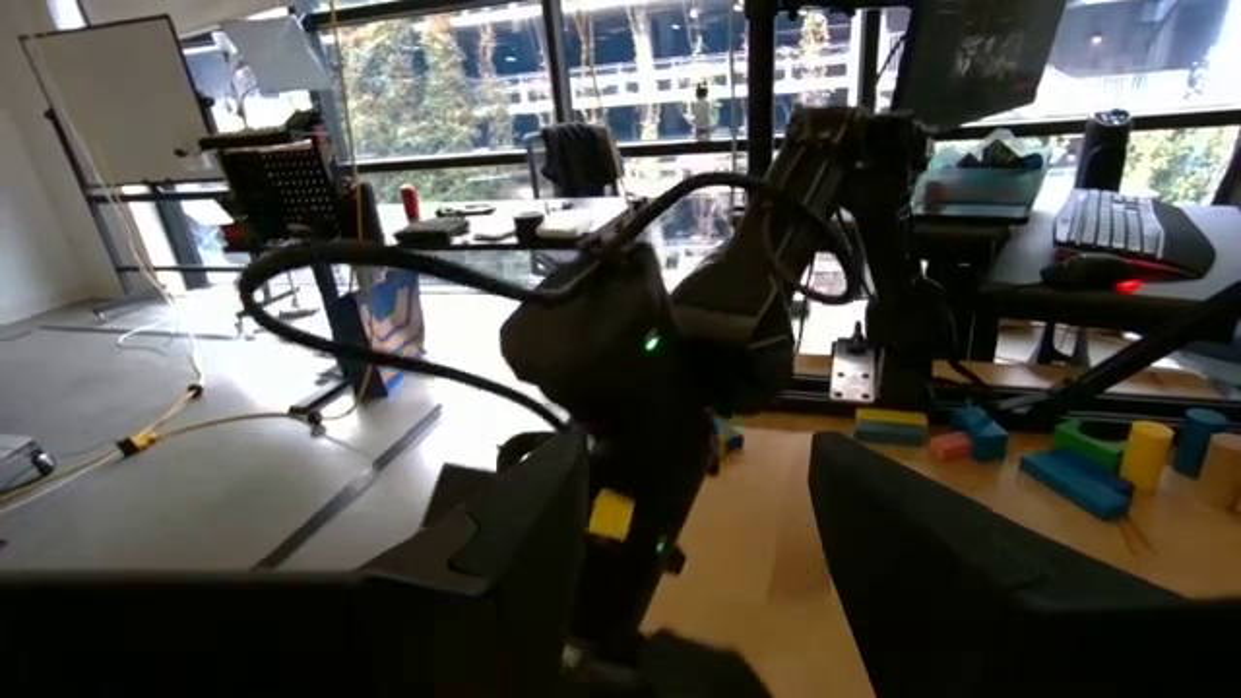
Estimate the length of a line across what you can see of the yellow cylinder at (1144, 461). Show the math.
Real size ≈ 6.3 cm
Opposite edges: (1136, 489), (1155, 424)
Size in the image = sqrt((1155 - 1136)^2 + (489 - 424)^2) = 68 px
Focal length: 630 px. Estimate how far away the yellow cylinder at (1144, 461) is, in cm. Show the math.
Depth = focal length * real size / size in the image = 630 * 6.3 / 68 = 58.4 cm
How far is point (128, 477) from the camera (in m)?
2.41
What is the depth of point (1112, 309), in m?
0.84
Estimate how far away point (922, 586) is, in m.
0.07
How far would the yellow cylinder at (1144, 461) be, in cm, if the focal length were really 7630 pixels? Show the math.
Depth = focal length * real size / size in the image = 7630 * 6.3 / 68 = 706.9 cm
